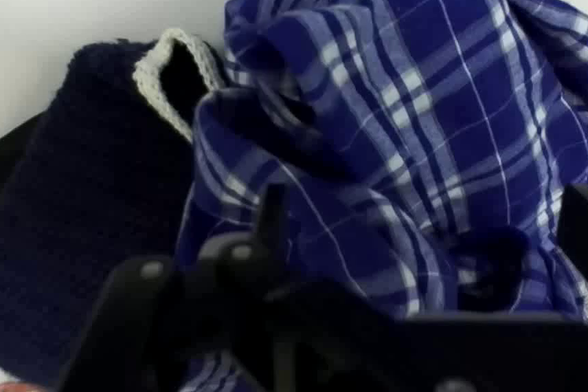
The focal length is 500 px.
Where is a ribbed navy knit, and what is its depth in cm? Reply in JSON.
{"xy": [86, 214], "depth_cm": 30.1}
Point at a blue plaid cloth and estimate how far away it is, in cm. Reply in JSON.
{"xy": [434, 97], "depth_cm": 24.9}
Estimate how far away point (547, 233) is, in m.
0.279
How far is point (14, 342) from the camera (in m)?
0.319
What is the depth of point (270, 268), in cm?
10.9
